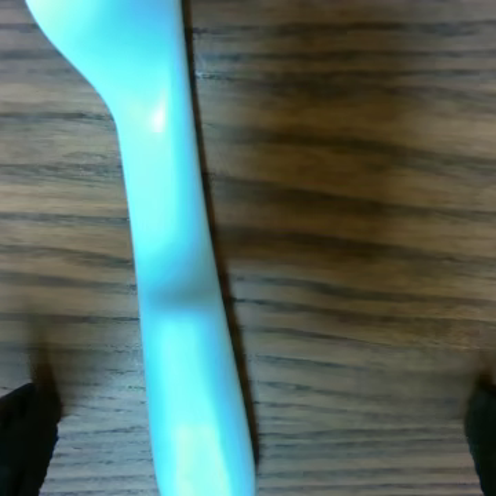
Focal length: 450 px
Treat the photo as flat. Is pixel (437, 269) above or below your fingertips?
Above
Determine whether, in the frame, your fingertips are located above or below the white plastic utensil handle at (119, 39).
Below
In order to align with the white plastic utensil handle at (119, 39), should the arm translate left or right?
Left
